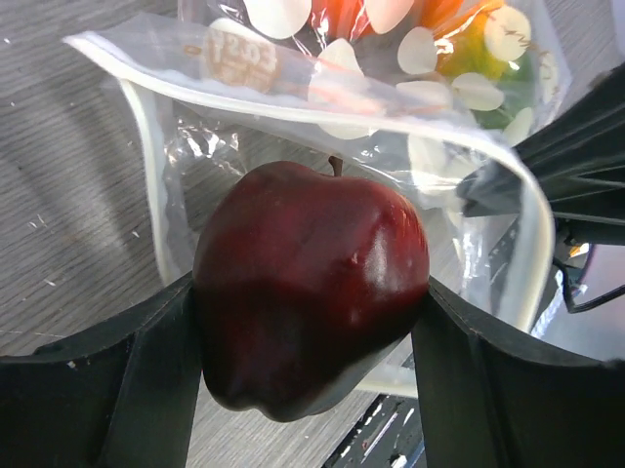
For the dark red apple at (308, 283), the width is 0.067 m.
